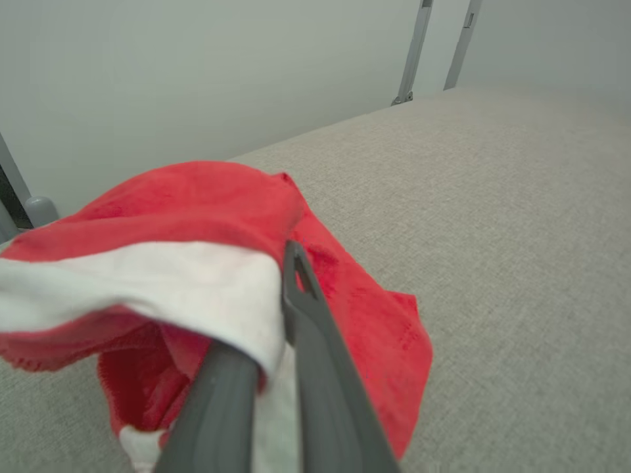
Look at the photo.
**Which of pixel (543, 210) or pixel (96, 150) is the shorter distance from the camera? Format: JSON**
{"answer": "pixel (543, 210)"}

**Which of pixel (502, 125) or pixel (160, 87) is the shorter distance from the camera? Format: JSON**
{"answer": "pixel (502, 125)"}

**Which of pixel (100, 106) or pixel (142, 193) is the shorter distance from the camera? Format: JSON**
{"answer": "pixel (142, 193)"}

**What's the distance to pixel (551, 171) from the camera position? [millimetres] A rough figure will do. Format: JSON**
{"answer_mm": 337}

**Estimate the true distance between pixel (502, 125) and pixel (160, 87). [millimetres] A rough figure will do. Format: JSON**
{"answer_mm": 517}

